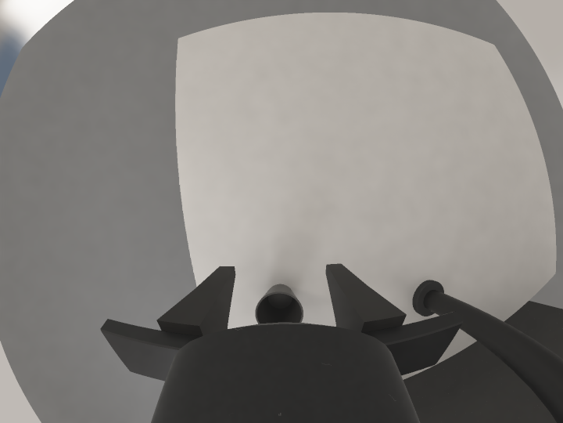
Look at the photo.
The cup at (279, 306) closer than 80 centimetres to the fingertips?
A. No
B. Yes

B.

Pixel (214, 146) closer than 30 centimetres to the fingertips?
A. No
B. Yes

A.

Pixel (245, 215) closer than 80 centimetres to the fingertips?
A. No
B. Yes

B.

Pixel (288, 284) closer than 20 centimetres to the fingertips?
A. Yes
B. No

B.

